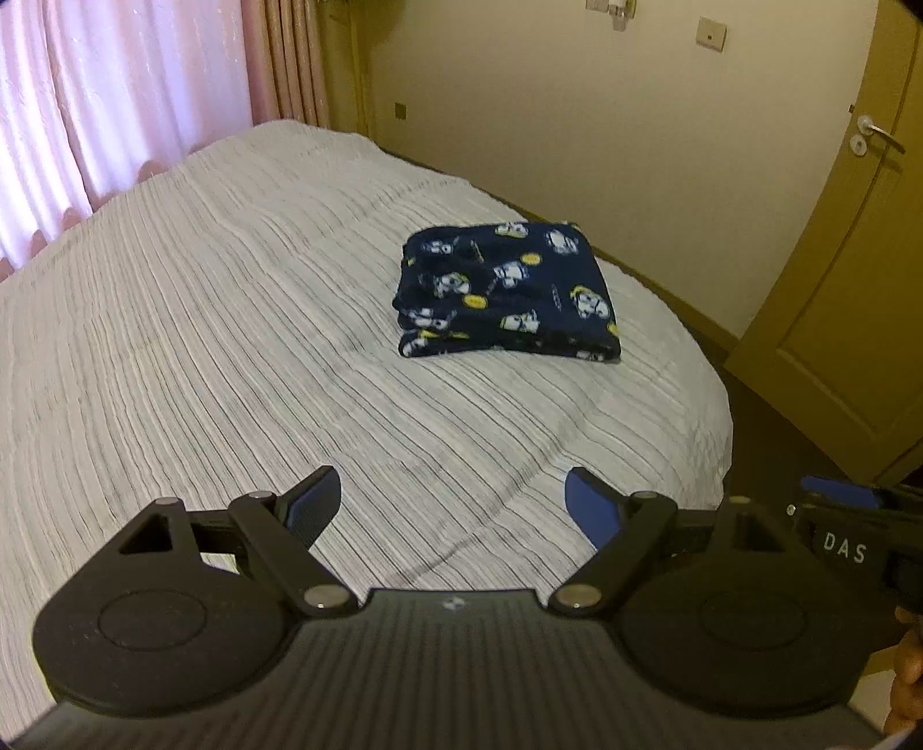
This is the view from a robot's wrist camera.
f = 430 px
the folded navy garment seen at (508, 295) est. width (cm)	31.5
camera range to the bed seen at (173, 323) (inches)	24.8
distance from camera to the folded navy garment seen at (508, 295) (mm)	600
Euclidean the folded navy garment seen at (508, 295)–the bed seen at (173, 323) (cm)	55.7
